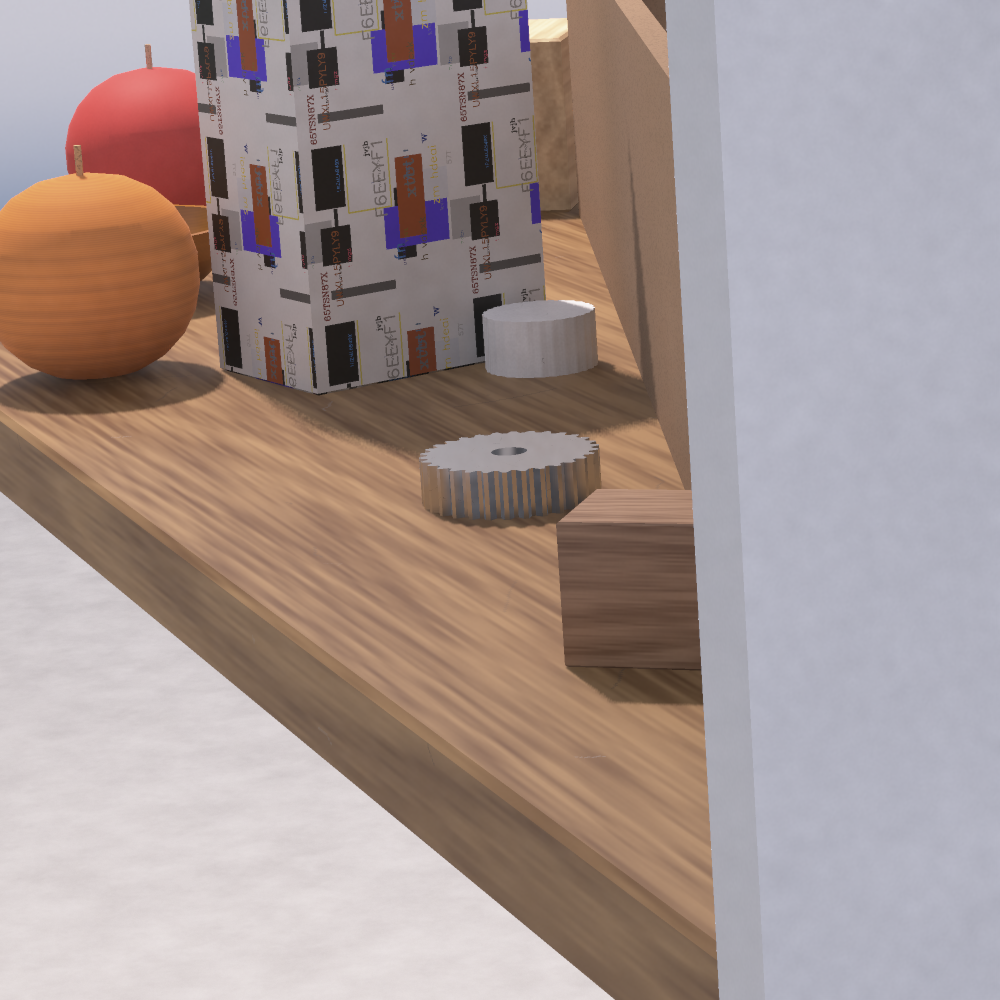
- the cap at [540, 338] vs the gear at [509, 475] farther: The cap.
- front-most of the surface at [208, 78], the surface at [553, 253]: The surface at [208, 78].
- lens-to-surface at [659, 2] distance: 1.49 m.
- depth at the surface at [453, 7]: 1.20 m.
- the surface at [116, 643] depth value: 4.15 m.
